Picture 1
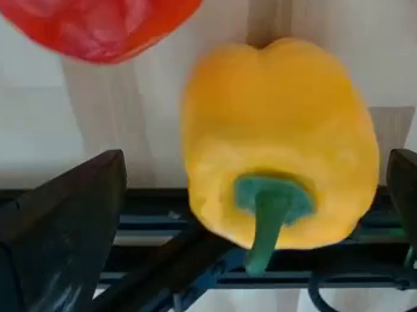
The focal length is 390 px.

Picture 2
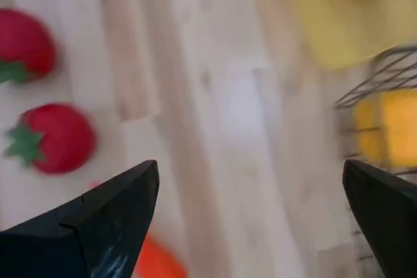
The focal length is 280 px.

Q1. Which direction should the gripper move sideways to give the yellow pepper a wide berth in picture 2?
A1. left

